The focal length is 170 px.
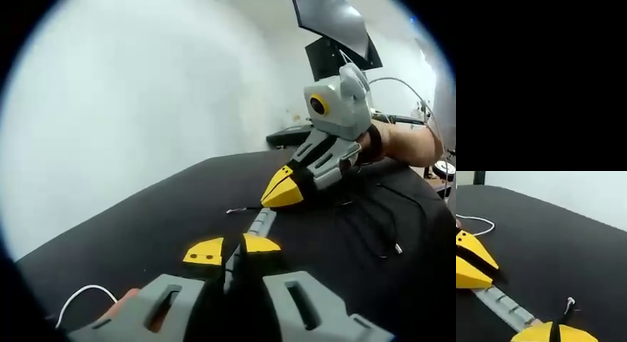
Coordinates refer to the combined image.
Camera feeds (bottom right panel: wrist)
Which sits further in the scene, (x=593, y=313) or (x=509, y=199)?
(x=509, y=199)

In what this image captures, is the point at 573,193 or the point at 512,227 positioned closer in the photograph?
the point at 512,227

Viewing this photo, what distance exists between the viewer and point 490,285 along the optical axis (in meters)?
0.14

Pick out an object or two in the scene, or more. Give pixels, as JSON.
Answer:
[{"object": "white wire", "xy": [463, 217]}, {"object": "short grey ribbed cable", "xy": [505, 304]}]

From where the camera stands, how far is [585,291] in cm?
17.9

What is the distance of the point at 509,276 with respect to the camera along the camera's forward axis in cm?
18.6

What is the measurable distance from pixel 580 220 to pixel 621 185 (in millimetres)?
160

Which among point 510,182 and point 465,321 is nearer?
point 465,321

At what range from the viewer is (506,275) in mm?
187

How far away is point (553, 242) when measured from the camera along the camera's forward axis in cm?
28.4

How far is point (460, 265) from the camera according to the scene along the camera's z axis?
5.33 inches

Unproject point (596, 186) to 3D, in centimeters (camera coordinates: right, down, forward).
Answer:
(16.6, -21.3, 46.7)

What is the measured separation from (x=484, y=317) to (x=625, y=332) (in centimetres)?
12.4

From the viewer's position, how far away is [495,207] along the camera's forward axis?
43.4cm

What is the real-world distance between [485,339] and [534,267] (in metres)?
0.11

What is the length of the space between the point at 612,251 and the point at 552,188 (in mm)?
386

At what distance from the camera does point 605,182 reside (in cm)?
44.4

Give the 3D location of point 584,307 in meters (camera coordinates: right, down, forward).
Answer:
(0.042, 0.050, 0.158)
